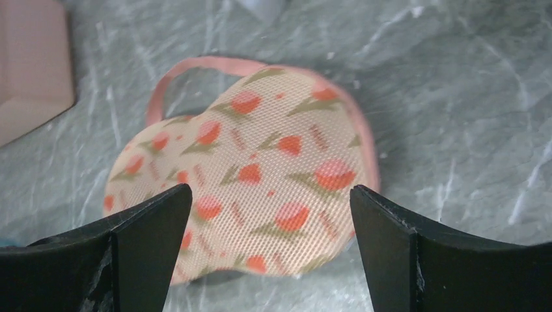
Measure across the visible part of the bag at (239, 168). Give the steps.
True size ≈ 22.2 cm
Endpoints: (232, 58), (247, 272)
Size in the image = √((247 - 232)² + (272 - 58)²) = 215 px
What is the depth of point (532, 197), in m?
0.193
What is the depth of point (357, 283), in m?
0.244
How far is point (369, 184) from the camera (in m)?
0.201
